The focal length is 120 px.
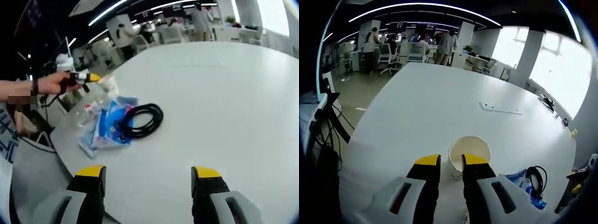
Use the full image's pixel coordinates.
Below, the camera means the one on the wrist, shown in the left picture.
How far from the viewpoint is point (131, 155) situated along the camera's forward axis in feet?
0.753

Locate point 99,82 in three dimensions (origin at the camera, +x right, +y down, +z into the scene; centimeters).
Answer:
(-20.4, -12.4, 43.3)

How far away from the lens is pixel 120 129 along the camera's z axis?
0.271 m

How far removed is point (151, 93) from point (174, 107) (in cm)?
11.5

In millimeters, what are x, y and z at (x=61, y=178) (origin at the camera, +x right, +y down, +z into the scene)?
(-291, 225, 255)

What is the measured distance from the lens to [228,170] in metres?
0.139

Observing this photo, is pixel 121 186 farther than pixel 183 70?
No

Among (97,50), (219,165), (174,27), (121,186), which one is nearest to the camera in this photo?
(219,165)

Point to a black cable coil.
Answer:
(142, 121)

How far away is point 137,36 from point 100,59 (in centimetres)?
219.9

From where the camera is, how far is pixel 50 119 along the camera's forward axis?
4.037 feet

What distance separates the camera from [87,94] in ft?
2.044

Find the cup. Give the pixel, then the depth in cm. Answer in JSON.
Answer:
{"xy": [108, 84], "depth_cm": 42.3}

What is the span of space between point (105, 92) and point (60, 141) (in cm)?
28.6

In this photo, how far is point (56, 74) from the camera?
28.7 cm

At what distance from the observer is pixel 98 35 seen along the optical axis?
359.8 centimetres

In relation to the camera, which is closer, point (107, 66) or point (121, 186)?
point (121, 186)

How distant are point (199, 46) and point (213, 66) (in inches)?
16.23

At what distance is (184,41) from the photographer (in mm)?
2290

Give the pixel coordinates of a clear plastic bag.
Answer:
(90, 111)
